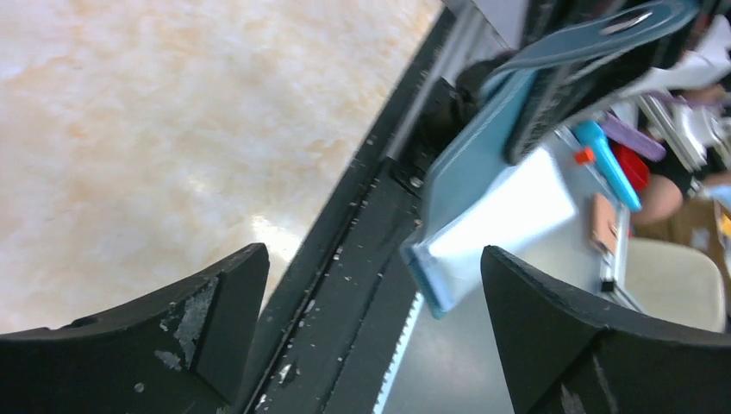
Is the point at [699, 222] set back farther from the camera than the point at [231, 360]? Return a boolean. true
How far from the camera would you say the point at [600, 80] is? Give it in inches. 6.5
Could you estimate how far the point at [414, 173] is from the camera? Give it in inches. 19.1
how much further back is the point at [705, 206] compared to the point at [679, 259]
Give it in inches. 50.1
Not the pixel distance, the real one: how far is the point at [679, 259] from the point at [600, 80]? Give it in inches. 55.6
